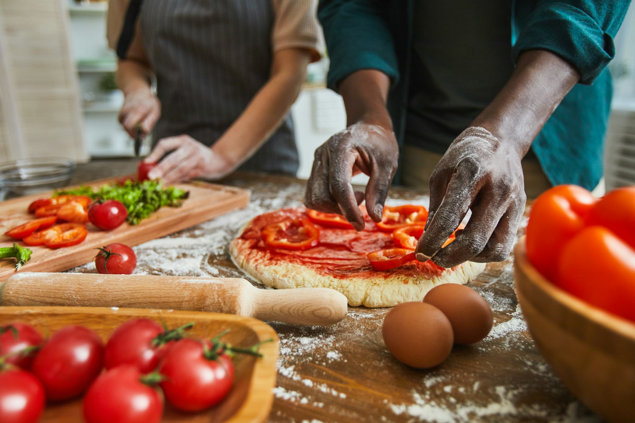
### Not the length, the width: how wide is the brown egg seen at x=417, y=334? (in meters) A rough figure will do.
0.05 meters

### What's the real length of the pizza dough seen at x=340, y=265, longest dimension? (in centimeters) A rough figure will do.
26 centimeters

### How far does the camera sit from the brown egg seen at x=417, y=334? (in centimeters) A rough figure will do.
41 centimeters

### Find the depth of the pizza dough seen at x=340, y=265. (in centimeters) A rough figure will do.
59 centimeters

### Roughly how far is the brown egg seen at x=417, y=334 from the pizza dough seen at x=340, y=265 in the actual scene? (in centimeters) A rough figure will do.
19 centimeters

